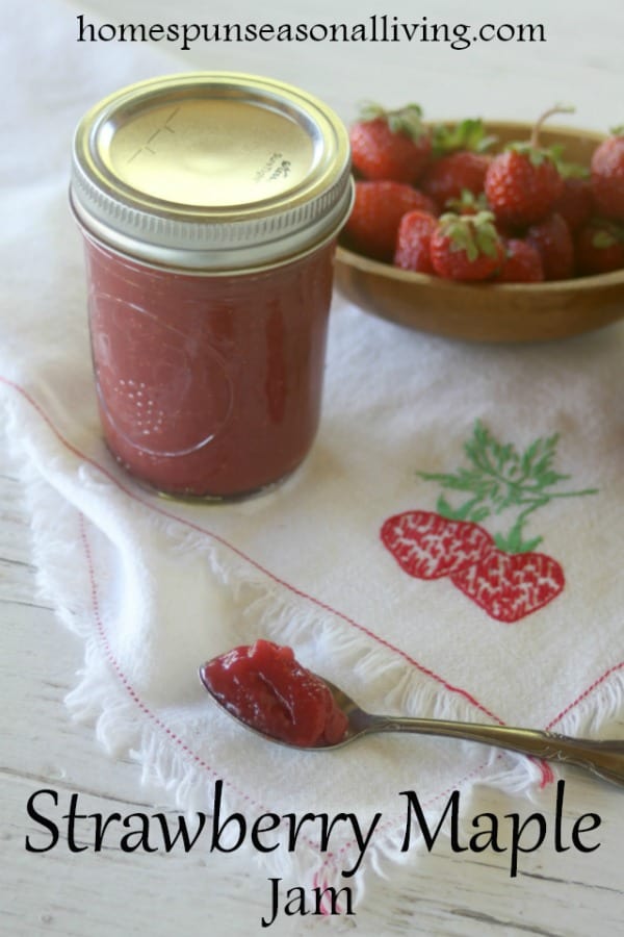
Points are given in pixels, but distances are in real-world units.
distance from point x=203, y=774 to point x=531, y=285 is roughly 0.185 m
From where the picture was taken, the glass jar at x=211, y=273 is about 0.470 m away.
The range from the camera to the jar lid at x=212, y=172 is 0.487 m.
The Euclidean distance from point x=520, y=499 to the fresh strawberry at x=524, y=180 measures 0.100 m.
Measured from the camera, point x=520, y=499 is 0.539 m away.
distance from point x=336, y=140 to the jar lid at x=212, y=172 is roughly 0.036 m
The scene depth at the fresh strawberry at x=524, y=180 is 0.562 m.
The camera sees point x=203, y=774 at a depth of 0.462 m.
